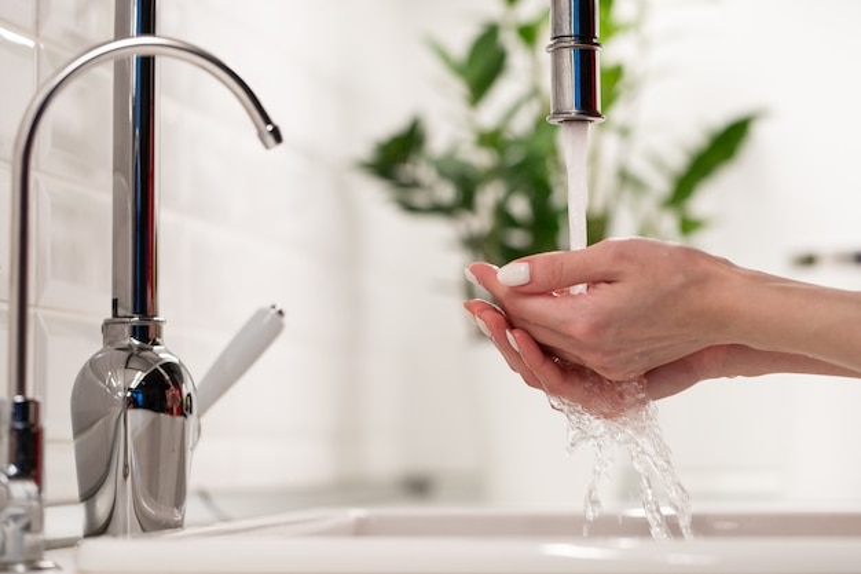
**Question:** Along the viewing direction, how far away is the faucet handle lever @ (240,355)? Use metres. Tell me briefly.
**Answer:** Approximately 1.38 m.

**Question:** Along the viewing direction, how far away is the faucet base @ (132,431)? Use metres. Tell me briefly.
**Answer:** Approximately 1.23 m.

**Question:** Along the viewing direction, how far away is the curved faucet spout @ (28,149)? Use metres. Tell me briefly.
**Answer:** Approximately 1.10 m.

